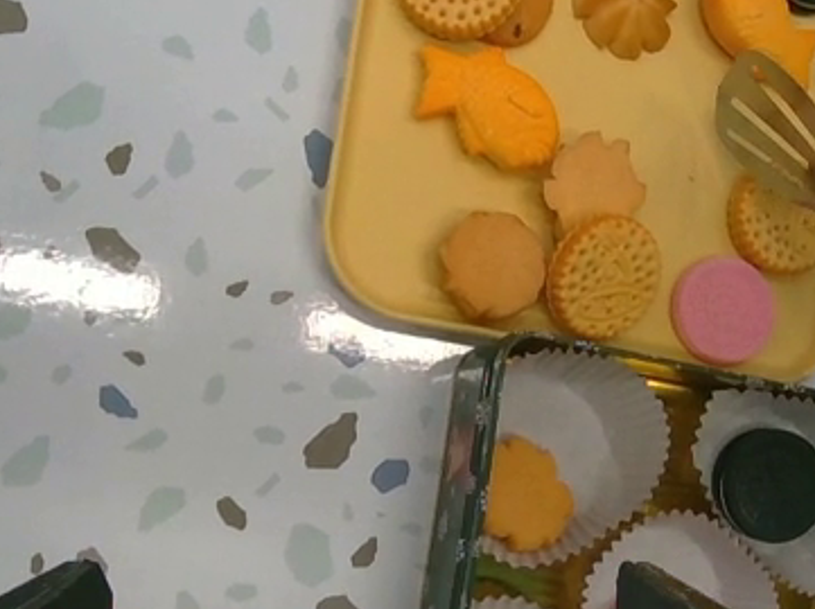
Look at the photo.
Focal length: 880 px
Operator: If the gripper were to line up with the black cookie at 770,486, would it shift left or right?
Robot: Right.
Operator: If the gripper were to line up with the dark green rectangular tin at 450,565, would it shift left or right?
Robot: Right.
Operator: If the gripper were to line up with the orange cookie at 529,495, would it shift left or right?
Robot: Right.
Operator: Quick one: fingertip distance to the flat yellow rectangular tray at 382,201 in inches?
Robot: 8.7 in.
